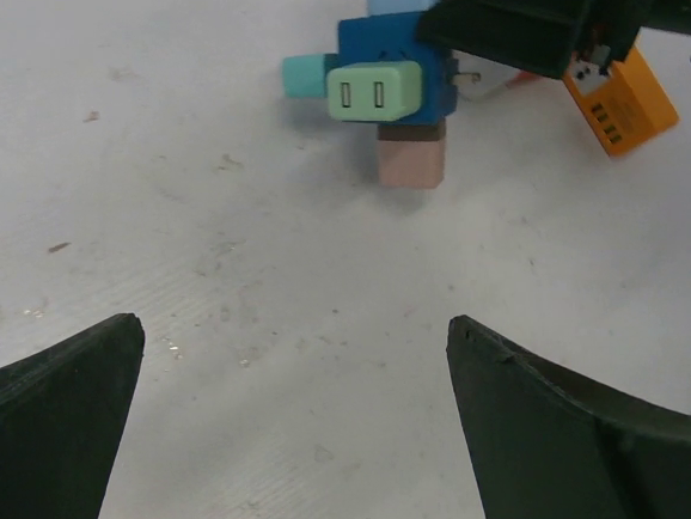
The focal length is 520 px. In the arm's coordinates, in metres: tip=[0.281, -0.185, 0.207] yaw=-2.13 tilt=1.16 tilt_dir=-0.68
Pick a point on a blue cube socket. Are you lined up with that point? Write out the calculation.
Blue cube socket: at (374, 37)
Going straight down, the gripper lands at: (220, 366)
Offset right in the picture ~ 0.065 m
Offset up in the picture ~ 0.177 m
Picture right, in the arm's axes = (cos(yaw), sin(yaw)) = (cos(-2.13), sin(-2.13)) = (-0.531, -0.848)
Picture up, in the arm's axes = (-sin(yaw), cos(yaw)) = (0.848, -0.531)
Move = offset right * picture right + offset up * picture up = 0.065 * (-0.531, -0.848) + 0.177 * (0.848, -0.531) = (0.116, -0.149) m
Goal = tip + move = (0.281, -0.185) + (0.116, -0.149) = (0.397, -0.334) m
Length of the move = sqrt(0.116**2 + (-0.149)**2) = 0.189 m
Lined up (within 0.02 m)? 0.189 >= 0.02, so no
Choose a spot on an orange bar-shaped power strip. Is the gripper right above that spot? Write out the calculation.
Orange bar-shaped power strip: at (621, 98)
Going straight down, the gripper lands at: (220, 366)
Offset right in the picture ~ 0.315 m
Offset up in the picture ~ 0.226 m
Picture right, in the arm's axes = (cos(yaw), sin(yaw)) = (cos(-2.13), sin(-2.13)) = (-0.531, -0.848)
Picture up, in the arm's axes = (-sin(yaw), cos(yaw)) = (0.848, -0.531)
Move = offset right * picture right + offset up * picture up = 0.315 * (-0.531, -0.848) + 0.226 * (0.848, -0.531) = (0.024, -0.387) m
Goal = tip + move = (0.281, -0.185) + (0.024, -0.387) = (0.305, -0.572) m
Length of the move = sqrt(0.024**2 + (-0.387)**2) = 0.388 m
Lined up (within 0.02 m)? 0.388 >= 0.02, so no
